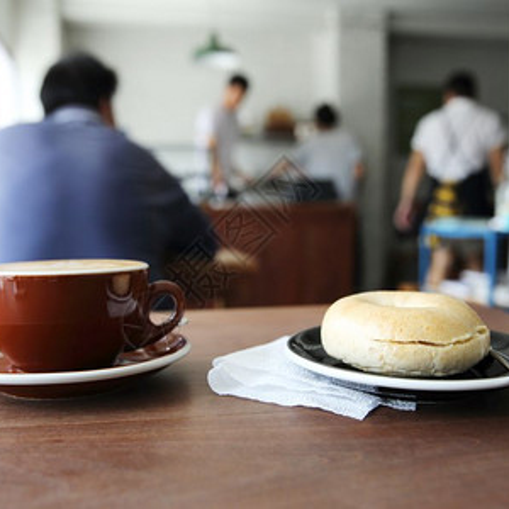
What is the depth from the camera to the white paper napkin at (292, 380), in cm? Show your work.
Edges: (210, 367), (416, 405)
Real size across the view ≈ 14.6 cm
Size in the image = √((416 − 210)² + (405 − 367)²) = 209 px
Focal length ≈ 600 px
Depth = focal length × real size / size in the image = 600 × 14.6 / 209 = 41.9 cm
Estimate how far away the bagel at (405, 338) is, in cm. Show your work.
Edges: (320, 329), (490, 337)
Real size across the view ≈ 10.9 cm
Size in the image = √((490 − 320)² + (337 − 329)²) = 170 px
Depth = focal length × real size / size in the image = 600 × 10.9 / 170 = 38.5 cm
